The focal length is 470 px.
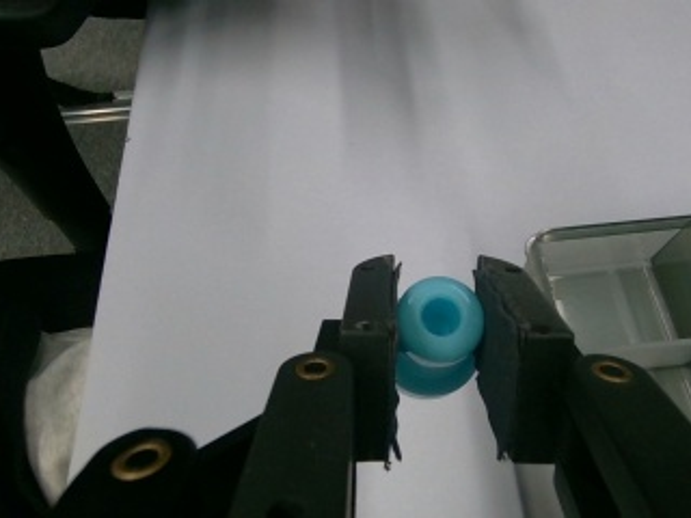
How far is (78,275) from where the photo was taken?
42.8cm

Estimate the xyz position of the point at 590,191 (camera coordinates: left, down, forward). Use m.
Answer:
(-0.126, -0.035, 0.230)

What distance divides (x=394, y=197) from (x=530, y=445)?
0.18 meters

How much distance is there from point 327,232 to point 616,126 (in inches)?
6.70

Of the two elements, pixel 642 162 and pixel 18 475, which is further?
pixel 18 475

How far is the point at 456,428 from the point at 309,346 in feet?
0.24

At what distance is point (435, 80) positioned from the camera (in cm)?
27.5

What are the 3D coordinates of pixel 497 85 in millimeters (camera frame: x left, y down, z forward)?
(-90, -102, 268)

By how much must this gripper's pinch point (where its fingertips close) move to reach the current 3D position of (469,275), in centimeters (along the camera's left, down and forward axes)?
(-4.0, 0.1, 10.6)

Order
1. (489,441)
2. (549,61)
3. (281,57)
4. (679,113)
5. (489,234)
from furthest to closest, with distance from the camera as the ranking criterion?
(281,57) > (549,61) > (679,113) > (489,234) > (489,441)

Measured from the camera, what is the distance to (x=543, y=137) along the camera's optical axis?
24.9 centimetres

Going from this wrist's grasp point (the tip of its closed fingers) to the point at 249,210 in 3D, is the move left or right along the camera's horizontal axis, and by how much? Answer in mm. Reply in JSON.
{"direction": "left", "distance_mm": 68}

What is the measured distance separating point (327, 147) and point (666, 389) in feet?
0.65

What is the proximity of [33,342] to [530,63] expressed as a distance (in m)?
0.36

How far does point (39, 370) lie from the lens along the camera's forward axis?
0.31 m

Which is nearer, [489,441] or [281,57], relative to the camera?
[489,441]

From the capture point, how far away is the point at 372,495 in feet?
0.60

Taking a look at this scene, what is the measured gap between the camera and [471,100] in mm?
265

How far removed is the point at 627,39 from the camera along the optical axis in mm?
275

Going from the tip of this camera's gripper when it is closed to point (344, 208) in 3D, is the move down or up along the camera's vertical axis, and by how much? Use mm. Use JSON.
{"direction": "up", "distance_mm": 32}

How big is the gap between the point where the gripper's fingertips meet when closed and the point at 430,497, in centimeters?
11.0

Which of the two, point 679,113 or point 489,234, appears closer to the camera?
point 489,234

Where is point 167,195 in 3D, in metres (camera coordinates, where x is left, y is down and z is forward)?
(0.093, -0.034, 0.257)

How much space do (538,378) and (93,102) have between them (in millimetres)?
1373

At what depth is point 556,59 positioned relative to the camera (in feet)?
0.90

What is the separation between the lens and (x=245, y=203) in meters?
0.25

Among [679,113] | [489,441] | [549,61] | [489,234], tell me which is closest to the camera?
[489,441]
